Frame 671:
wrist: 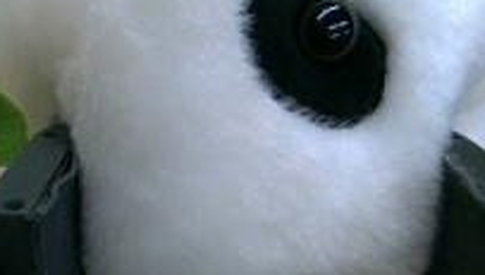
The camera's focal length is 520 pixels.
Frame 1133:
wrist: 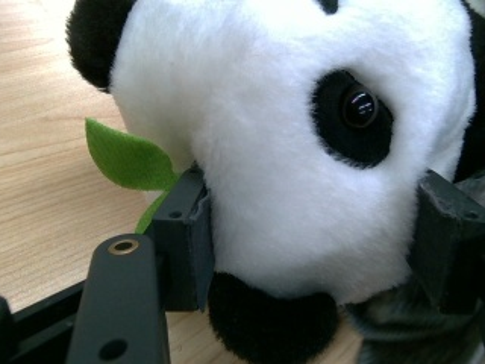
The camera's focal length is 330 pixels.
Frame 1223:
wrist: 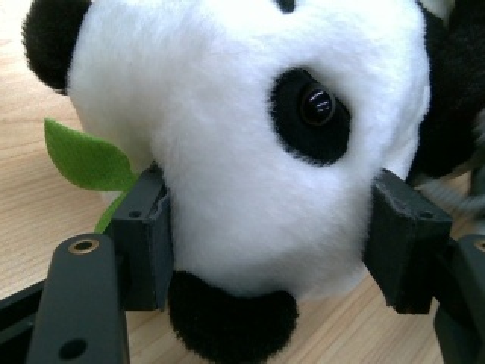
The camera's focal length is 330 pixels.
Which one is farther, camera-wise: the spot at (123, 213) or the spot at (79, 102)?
the spot at (79, 102)

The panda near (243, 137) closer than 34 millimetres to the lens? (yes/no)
no

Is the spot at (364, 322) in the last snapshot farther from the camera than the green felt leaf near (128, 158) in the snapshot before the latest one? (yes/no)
yes

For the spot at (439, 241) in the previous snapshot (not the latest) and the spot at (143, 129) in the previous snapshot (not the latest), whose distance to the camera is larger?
the spot at (143, 129) in the previous snapshot (not the latest)

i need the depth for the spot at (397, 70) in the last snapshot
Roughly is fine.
79 millimetres

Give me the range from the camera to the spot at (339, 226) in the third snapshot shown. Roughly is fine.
79 millimetres

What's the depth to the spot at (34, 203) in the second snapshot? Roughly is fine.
145 millimetres

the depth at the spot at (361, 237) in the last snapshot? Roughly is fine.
83 millimetres

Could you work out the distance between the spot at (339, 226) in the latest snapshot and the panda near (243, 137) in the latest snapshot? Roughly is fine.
32 millimetres

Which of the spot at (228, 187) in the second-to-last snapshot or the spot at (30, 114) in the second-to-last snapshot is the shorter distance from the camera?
the spot at (228, 187) in the second-to-last snapshot

